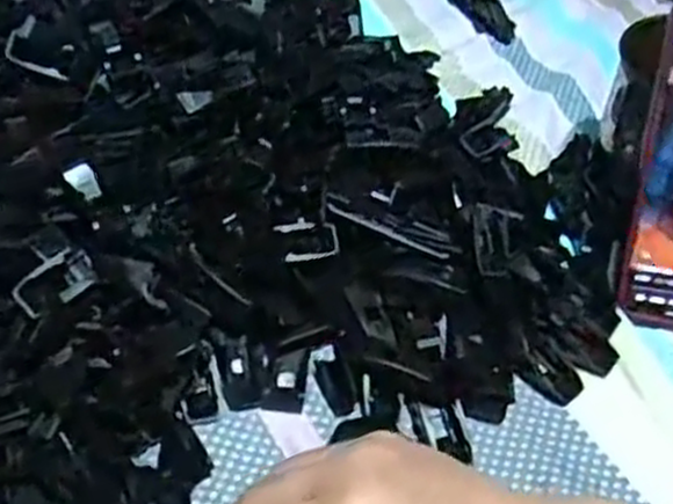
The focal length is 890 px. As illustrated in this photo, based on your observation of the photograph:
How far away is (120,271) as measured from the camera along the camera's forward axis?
396mm

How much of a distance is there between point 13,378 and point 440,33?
0.398m

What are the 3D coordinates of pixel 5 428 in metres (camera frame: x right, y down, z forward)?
(-0.128, 0.069, 0.352)

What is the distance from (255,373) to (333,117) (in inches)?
5.61

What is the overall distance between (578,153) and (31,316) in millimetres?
310

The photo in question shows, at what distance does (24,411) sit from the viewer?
35.5 cm

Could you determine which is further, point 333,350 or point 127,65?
point 127,65

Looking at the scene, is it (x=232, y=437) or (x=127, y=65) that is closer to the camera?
(x=232, y=437)

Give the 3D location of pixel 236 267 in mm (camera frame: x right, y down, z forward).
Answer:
(-46, 7, 414)

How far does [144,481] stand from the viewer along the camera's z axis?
0.362 m

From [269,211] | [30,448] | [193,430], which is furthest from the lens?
[269,211]

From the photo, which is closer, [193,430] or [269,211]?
[193,430]

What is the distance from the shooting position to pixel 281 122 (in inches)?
18.02

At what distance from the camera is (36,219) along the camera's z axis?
0.400m

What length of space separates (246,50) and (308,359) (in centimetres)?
17.7

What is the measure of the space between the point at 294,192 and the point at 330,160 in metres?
0.028

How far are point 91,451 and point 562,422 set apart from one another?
0.663 feet

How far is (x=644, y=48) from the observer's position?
43.8 cm

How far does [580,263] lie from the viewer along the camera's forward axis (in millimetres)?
452

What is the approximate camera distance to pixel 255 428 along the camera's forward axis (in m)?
0.392

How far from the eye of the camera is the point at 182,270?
40.7cm

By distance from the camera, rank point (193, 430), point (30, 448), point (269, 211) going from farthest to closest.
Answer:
point (269, 211), point (193, 430), point (30, 448)

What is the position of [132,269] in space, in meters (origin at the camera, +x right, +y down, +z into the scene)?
(-0.090, 0.008, 0.398)
